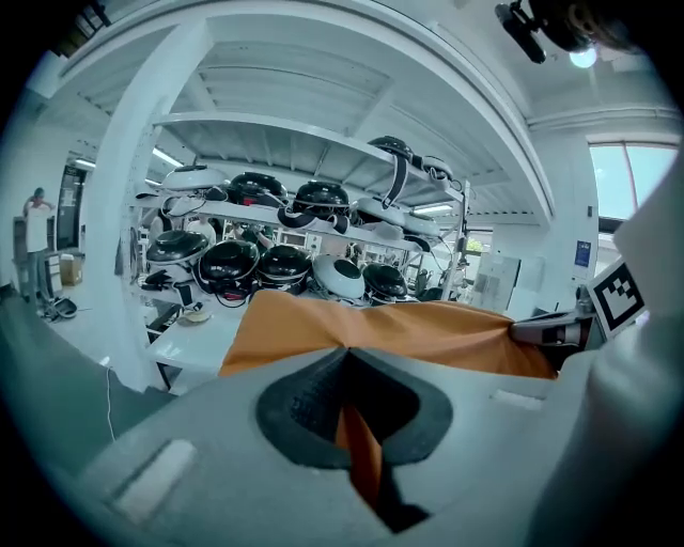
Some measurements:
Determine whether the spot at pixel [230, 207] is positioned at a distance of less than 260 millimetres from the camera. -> no
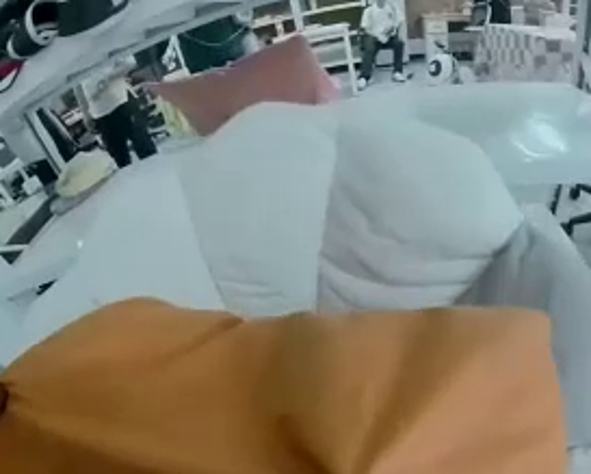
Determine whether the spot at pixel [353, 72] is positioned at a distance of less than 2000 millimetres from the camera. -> no
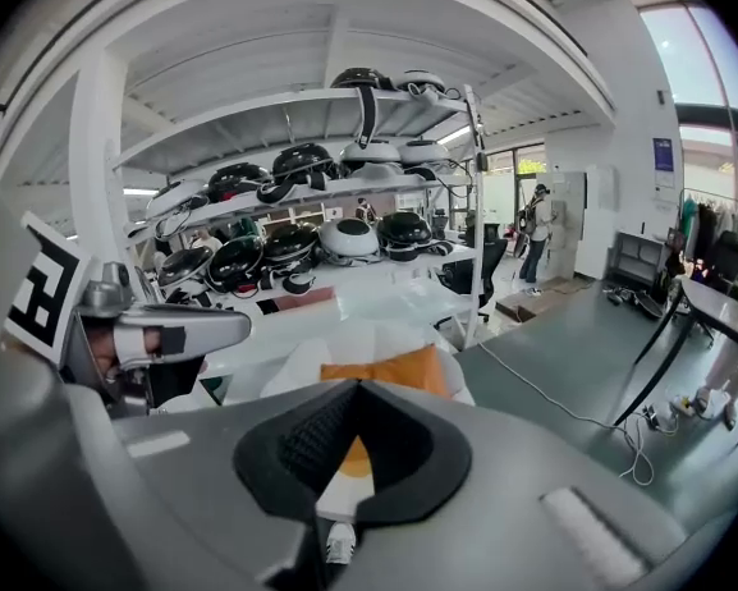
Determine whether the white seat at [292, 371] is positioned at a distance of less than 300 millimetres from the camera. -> no
